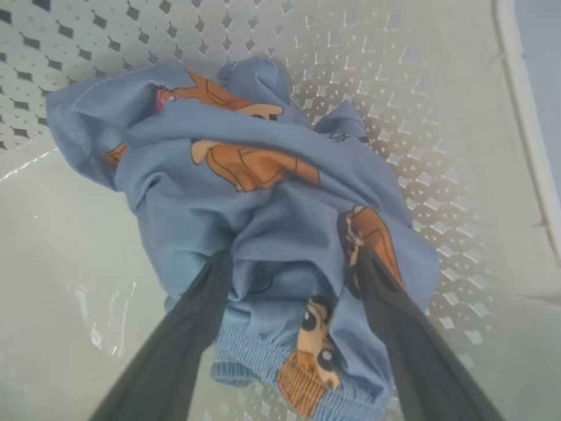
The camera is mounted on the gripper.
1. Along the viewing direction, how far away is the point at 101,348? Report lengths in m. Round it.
0.17 metres, roughly.
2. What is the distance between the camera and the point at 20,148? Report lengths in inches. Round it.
Estimated at 5 inches.
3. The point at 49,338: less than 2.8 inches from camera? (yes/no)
No
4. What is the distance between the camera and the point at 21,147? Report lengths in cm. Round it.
Around 13 centimetres.
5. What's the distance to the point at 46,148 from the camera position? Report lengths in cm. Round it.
Maybe 14 centimetres.
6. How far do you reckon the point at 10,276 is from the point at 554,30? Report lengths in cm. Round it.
I get 44 centimetres.
